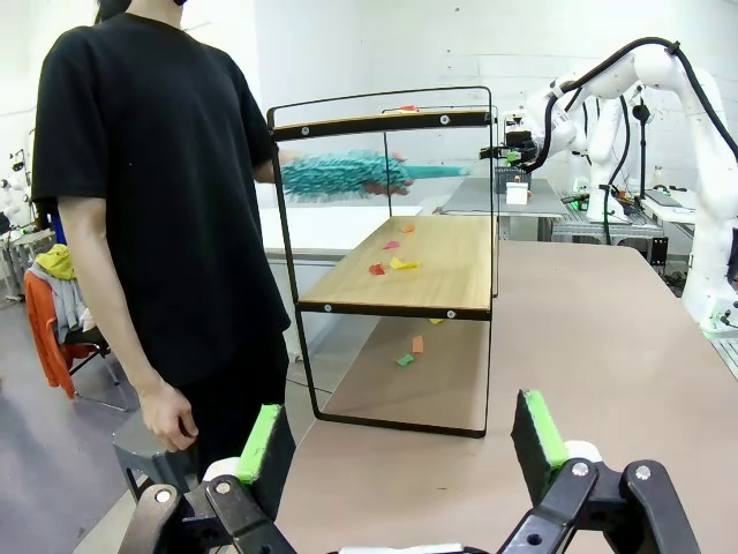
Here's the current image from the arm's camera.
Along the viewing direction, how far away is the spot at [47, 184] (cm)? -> 42.9 centimeters
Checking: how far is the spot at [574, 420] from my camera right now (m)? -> 0.439 meters
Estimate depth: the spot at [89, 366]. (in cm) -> 213.2 centimeters
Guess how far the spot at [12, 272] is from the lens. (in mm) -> 3362 millimeters
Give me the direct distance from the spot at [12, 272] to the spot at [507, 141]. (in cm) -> 491.0 centimeters
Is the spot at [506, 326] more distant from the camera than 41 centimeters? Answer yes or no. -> Yes
